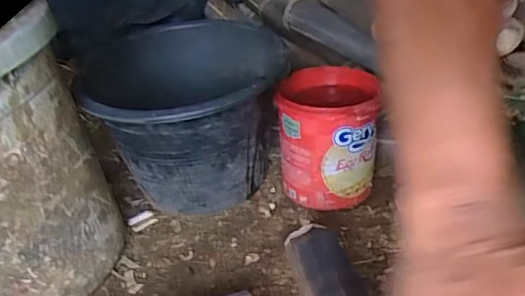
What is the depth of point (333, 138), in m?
0.663
